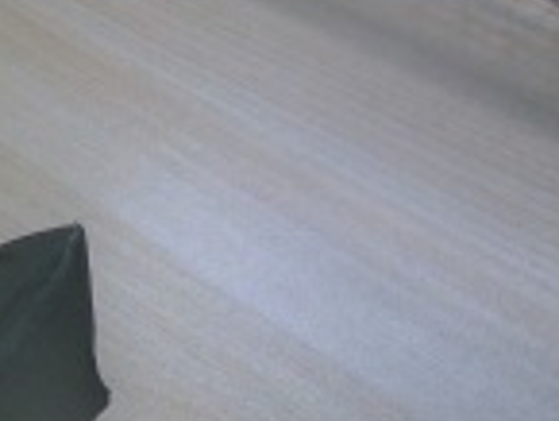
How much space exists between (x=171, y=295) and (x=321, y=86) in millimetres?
55

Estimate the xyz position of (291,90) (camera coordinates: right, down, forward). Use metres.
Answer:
(0.003, -0.026, 0.184)

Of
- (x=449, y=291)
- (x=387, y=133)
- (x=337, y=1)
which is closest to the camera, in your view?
(x=449, y=291)

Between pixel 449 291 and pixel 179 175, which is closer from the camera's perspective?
pixel 449 291

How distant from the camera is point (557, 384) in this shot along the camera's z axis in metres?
0.138

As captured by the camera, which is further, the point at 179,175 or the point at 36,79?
the point at 36,79

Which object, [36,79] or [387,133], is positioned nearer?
[387,133]

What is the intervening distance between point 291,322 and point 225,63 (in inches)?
2.64

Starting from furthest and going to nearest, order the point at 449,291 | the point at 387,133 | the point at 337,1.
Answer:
the point at 337,1 > the point at 387,133 > the point at 449,291

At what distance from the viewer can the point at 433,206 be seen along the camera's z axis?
0.161 meters

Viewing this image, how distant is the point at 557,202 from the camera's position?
0.506 feet

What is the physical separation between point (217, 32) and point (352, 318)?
81mm

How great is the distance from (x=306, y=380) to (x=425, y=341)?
0.023 m

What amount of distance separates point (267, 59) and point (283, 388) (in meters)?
0.077

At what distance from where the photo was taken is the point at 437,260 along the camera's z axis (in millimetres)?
155

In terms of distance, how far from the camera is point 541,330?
0.143m

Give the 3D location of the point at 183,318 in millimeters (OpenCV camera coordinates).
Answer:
(-18, 21, 163)

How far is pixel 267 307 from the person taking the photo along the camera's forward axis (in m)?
0.160

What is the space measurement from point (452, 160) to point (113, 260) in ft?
0.236

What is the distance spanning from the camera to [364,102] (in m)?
0.178

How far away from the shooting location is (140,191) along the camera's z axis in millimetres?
181

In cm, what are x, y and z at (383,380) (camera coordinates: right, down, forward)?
(1.9, 3.0, 14.7)

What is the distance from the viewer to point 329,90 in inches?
7.15
